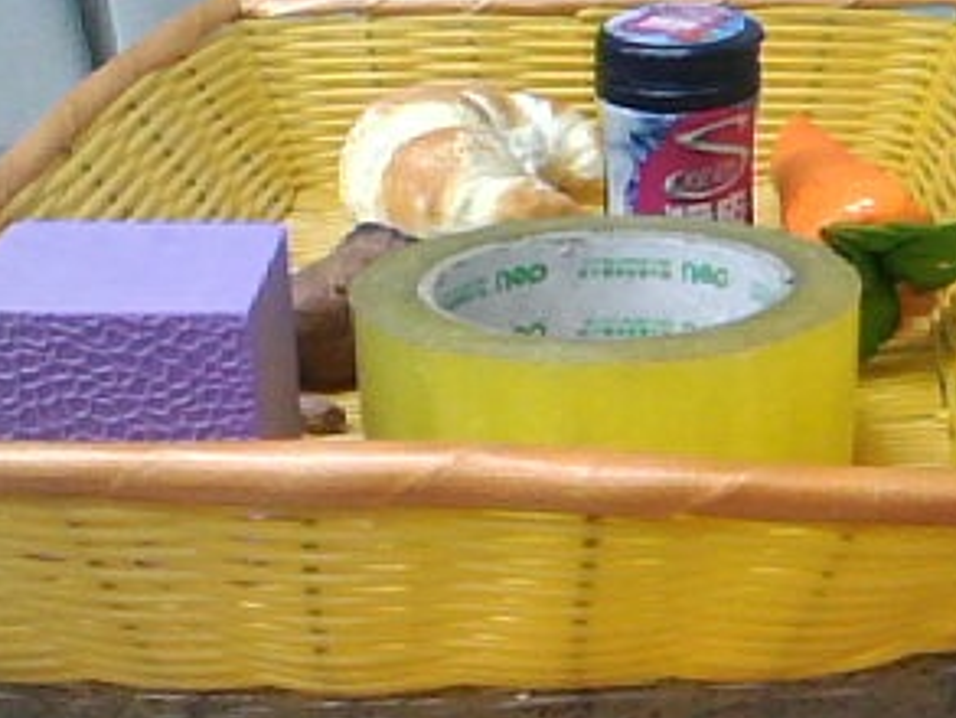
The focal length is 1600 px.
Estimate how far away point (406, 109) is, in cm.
50.8
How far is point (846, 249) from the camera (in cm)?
43.1
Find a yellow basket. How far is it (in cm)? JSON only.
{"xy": [389, 556], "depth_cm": 26.5}
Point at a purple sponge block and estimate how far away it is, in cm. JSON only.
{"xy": [115, 331], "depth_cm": 30.8}
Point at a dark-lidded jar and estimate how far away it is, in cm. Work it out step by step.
Location: (677, 115)
Endpoints: (605, 112), (755, 112)
Size in pixels = 755 - 605 = 150 px
True size ~ 4.3 cm
Distance from the camera = focal length * true size / size in pixels = 1600 * 4.3 / 150 = 45.9 cm
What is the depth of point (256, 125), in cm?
57.1
